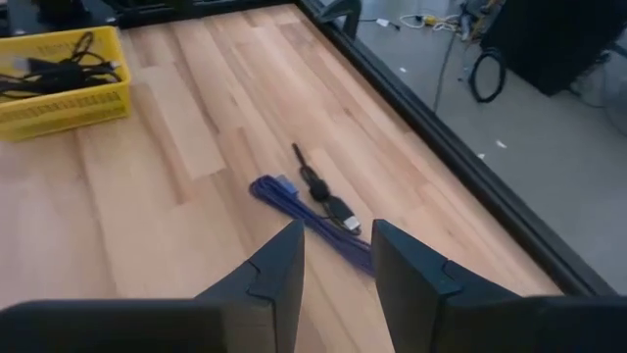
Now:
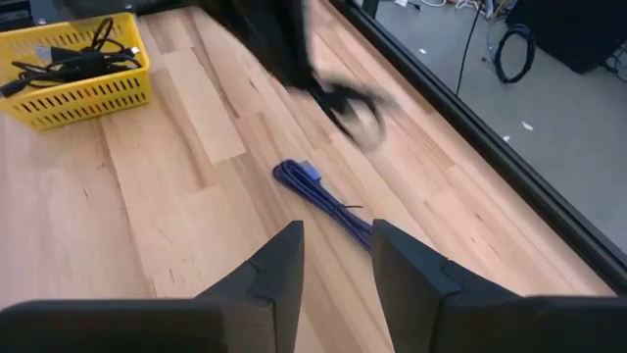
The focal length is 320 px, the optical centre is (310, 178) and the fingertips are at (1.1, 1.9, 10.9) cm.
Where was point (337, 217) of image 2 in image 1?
[316, 228]
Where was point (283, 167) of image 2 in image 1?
[260, 182]
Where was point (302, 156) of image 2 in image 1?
[279, 171]
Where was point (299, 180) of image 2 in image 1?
[276, 195]
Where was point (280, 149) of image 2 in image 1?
[259, 165]
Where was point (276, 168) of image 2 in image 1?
[254, 183]
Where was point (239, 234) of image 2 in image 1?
[216, 249]
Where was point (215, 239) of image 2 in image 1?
[191, 254]
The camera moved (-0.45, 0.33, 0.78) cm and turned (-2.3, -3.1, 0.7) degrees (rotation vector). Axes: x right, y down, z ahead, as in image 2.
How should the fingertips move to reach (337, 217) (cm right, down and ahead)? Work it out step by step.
Match in image 1: (316, 228)
Lens distortion: small
Corrected for the turn = (316, 228) rotated by (2.3, 3.1, -0.7) degrees = (334, 215)
Parallax in x = 334 - 337 = -3 px, too small to triangulate
Estimated depth ~ 32.3 cm
Right of the camera = (x - centre x) * depth / focal length = (337 - 310) * 32.3 / 320 = 2.7 cm
Down from the camera = (y - centre y) * depth / focal length = (217 - 178) * 32.3 / 320 = 3.9 cm
From the fingertips = (right, down, depth) - fingertips = (2.7, 3.9, 32.3) - (1.1, 1.9, 10.9) = (1.6, 2.0, 21.4) cm
Between the fingers? no
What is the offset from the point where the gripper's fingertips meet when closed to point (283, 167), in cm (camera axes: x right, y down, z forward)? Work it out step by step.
Match in image 1: (260, 182)
Lens distortion: small
Corrected for the turn = (260, 182) rotated by (2.3, 3.1, -0.7) degrees = (278, 170)
Parallax in x = 278 - 283 = -5 px, too small to triangulate
Estimated depth ~ 34.3 cm
Right of the camera = (x - centre x) * depth / focal length = (283 - 310) * 34.3 / 320 = -2.9 cm
Down from the camera = (y - centre y) * depth / focal length = (167 - 178) * 34.3 / 320 = -1.2 cm
From the fingertips = (right, down, depth) - fingertips = (-2.9, -1.2, 34.3) - (1.1, 1.9, 10.9) = (-4.0, -3.1, 23.4) cm
Between the fingers? no
